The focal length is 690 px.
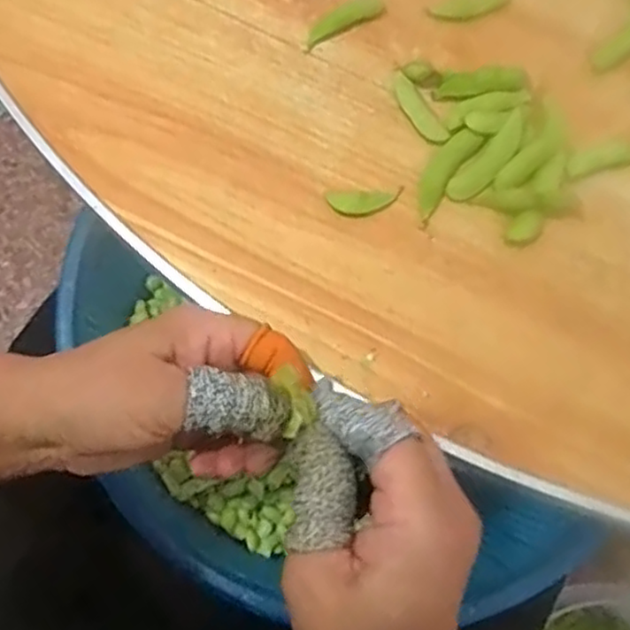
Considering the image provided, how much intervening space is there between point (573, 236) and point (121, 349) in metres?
0.217

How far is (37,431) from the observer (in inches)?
10.47

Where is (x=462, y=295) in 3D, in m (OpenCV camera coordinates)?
(0.070, -0.009, 0.330)

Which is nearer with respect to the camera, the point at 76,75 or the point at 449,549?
the point at 449,549

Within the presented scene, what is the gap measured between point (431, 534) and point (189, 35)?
0.279 m

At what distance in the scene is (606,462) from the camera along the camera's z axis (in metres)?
0.309

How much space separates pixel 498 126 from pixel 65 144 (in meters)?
0.217

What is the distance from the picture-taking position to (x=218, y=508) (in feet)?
1.612

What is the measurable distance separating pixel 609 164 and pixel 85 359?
264 mm

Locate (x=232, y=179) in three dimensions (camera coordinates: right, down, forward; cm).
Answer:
(-4.1, -6.8, 34.3)

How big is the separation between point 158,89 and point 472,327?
0.200 m

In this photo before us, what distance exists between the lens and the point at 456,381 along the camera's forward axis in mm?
319

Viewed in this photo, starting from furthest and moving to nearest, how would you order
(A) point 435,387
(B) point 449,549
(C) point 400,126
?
(C) point 400,126 > (A) point 435,387 > (B) point 449,549

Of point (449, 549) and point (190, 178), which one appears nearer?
point (449, 549)

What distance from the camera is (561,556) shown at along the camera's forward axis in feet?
1.414

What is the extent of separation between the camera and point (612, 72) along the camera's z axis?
0.360m

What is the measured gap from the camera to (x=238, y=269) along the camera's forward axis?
33.2 cm

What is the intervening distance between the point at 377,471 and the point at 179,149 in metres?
0.197

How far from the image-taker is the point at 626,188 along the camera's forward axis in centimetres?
34.2

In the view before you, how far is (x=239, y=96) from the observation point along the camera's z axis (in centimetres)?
35.4

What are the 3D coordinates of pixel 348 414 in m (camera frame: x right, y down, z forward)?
(0.012, 0.036, 0.253)

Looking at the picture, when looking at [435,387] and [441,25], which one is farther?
[441,25]

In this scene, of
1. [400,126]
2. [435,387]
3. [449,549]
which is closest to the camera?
[449,549]
